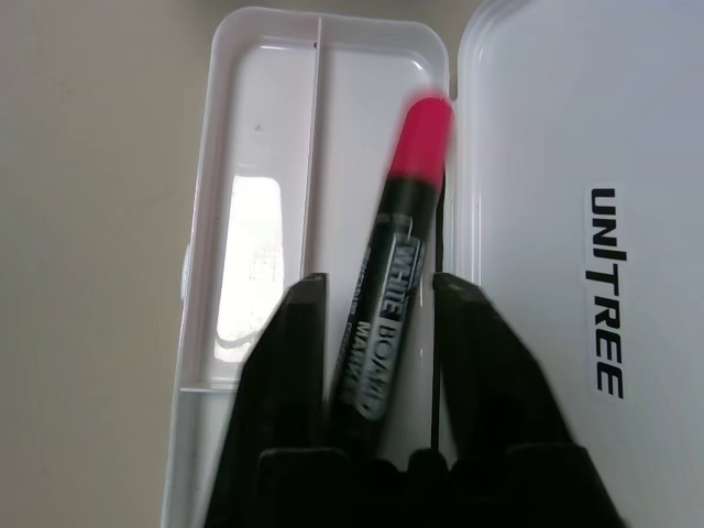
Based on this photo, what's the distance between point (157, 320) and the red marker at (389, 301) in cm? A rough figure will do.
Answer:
~9cm
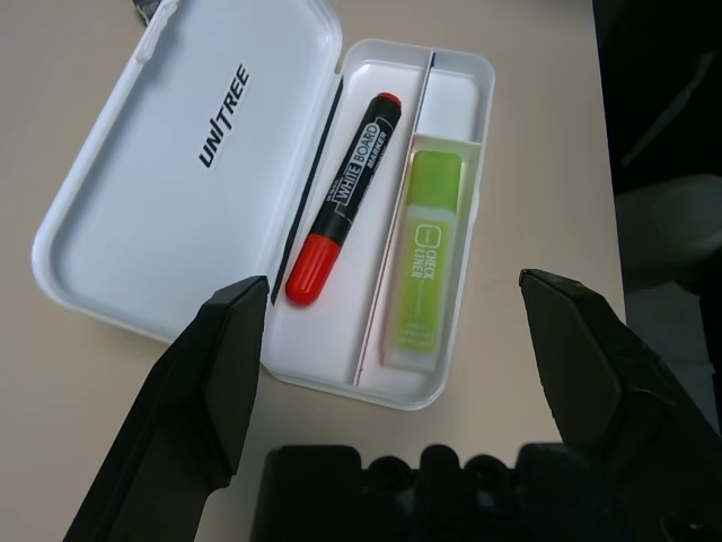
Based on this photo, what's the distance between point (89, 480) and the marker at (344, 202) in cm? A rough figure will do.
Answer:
~16cm
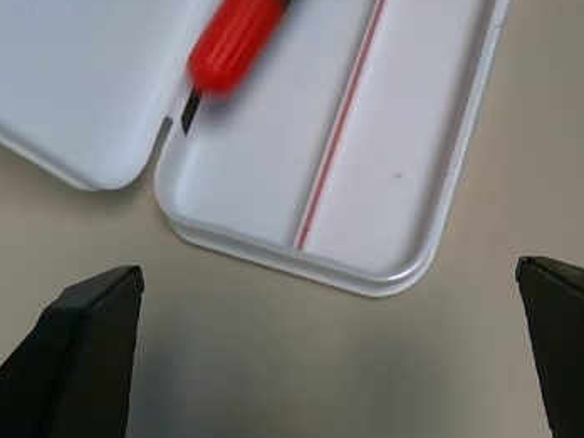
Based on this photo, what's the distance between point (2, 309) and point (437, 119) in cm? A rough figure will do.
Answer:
~14cm
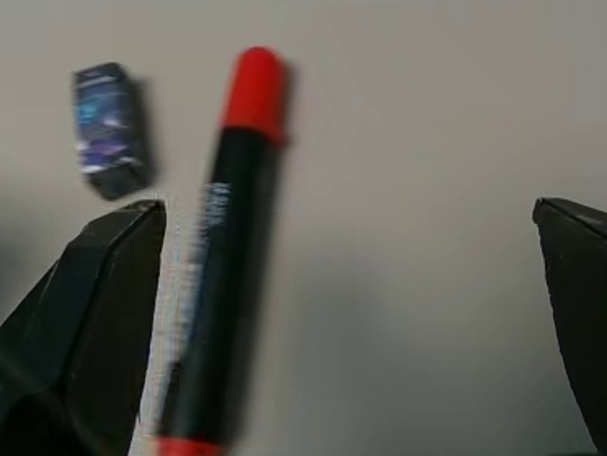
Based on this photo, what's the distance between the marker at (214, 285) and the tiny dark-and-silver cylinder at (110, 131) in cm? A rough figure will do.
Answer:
~6cm
